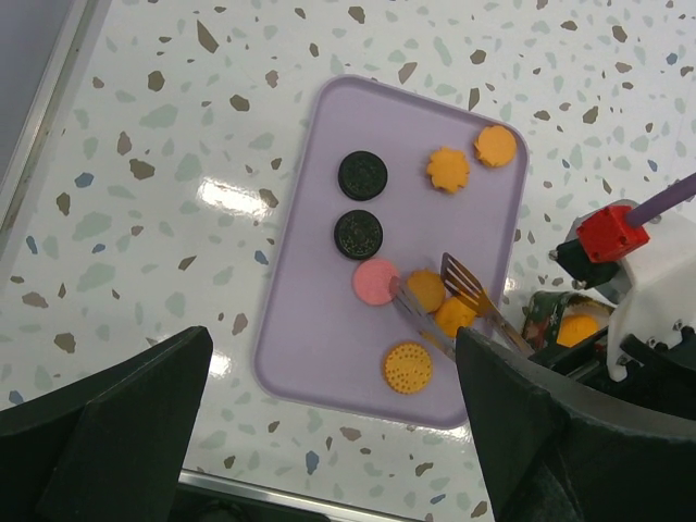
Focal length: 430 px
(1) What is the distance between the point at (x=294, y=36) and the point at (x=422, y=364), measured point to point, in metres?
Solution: 0.335m or so.
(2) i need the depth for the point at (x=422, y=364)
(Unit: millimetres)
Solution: About 398mm.
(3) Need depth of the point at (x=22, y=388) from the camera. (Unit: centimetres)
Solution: The point at (x=22, y=388) sits about 35.0cm away.
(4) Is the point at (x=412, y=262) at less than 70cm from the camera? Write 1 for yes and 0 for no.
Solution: 1
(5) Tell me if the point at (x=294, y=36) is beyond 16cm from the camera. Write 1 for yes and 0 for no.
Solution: 1
